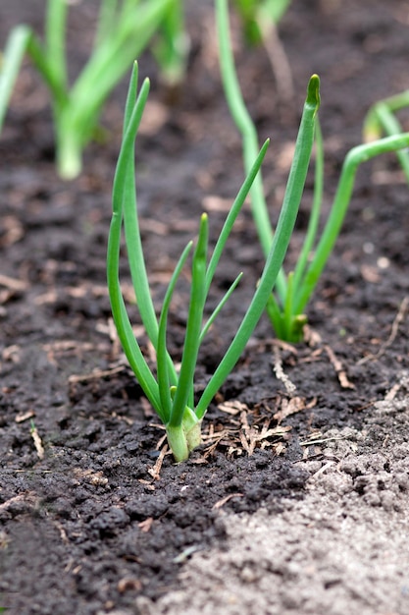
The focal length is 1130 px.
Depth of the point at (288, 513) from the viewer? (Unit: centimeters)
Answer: approximately 48.7 centimeters
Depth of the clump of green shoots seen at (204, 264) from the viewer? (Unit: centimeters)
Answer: approximately 46.8 centimeters
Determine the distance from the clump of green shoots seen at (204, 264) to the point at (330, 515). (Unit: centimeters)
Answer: approximately 12.2 centimeters
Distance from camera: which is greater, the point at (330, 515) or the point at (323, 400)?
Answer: the point at (323, 400)
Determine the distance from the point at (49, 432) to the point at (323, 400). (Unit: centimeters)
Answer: approximately 13.7 centimeters
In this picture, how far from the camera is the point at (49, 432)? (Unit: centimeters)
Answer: approximately 56.0 centimeters
